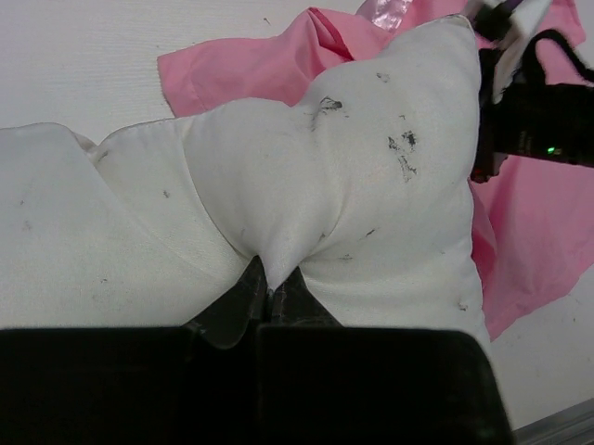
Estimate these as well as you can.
The point at x=434, y=193: more than 12 inches from the lens or not?
Answer:
no
From the camera, how far is the point at x=240, y=305 in inches? Number only.
Answer:
3.7
Can you tell how far the point at x=419, y=318 is from the camera in inches? Number only.
Answer:
6.5
How far back from the lens is the point at x=341, y=158 in inches? Number only.
Answer:
5.8
